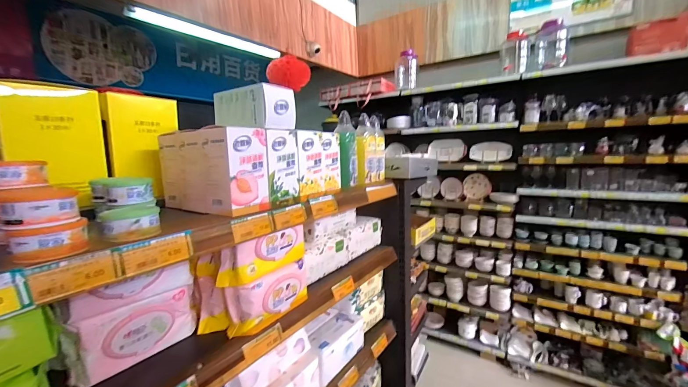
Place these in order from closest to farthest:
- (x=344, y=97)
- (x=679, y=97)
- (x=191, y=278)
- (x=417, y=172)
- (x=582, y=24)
(x=191, y=278)
(x=417, y=172)
(x=679, y=97)
(x=582, y=24)
(x=344, y=97)

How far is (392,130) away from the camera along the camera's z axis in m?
2.618

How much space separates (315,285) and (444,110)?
205.6 centimetres

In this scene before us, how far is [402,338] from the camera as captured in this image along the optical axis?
43.18 inches

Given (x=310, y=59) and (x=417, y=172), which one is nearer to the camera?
(x=417, y=172)

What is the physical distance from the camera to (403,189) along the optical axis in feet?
3.375

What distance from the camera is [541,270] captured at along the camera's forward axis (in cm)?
214.1

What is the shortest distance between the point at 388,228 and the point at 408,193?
0.460 feet

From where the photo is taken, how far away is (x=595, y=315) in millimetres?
1982

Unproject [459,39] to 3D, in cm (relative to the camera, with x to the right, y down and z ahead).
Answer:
(93.4, -124.5, 247.1)

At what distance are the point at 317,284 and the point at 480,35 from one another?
7.992 feet

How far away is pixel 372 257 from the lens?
0.950 meters

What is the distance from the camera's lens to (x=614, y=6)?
1904mm

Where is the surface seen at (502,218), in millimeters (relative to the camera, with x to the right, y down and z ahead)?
(1152, 184, 2229)

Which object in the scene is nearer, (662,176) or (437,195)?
(662,176)

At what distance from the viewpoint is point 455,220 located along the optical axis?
2.409m

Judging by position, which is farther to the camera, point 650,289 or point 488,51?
point 488,51

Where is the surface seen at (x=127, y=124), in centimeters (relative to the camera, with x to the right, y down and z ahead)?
(-46.4, -14.7, 65.5)

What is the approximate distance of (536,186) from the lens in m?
2.132

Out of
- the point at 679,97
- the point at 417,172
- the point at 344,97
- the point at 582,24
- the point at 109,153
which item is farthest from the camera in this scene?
the point at 344,97

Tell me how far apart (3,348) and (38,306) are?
4.6 cm

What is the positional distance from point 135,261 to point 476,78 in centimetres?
250.8

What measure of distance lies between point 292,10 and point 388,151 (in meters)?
1.324
